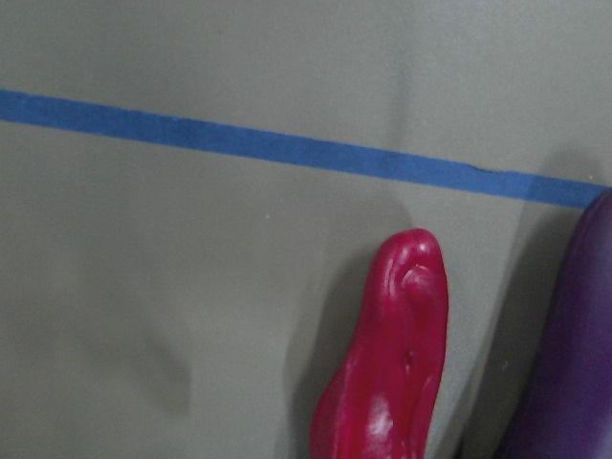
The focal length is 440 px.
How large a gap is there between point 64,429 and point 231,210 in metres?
0.103

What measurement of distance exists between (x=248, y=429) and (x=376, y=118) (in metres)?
0.126

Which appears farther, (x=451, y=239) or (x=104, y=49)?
(x=451, y=239)

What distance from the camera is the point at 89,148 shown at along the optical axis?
149 mm

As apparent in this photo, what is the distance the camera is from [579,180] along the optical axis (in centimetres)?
16.8

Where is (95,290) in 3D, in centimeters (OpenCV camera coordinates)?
(-7.5, 2.1, 15.7)

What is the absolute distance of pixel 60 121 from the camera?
0.147 metres

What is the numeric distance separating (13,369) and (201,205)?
9.1cm

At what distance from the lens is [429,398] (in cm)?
15.6

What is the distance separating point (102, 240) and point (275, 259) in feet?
0.199

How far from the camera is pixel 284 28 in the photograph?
149 mm

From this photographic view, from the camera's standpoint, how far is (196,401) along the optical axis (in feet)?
0.548

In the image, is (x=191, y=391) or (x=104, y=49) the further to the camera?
(x=191, y=391)

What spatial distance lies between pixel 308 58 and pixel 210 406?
0.132 m

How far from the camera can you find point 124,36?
0.145m

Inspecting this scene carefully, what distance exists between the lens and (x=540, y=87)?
160mm

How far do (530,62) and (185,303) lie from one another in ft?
0.497

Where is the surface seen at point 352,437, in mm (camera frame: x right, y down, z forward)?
(15, 68, 147)

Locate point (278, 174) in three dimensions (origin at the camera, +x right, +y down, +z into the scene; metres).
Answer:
(-0.010, -0.020, 0.157)

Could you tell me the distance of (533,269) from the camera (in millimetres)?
172
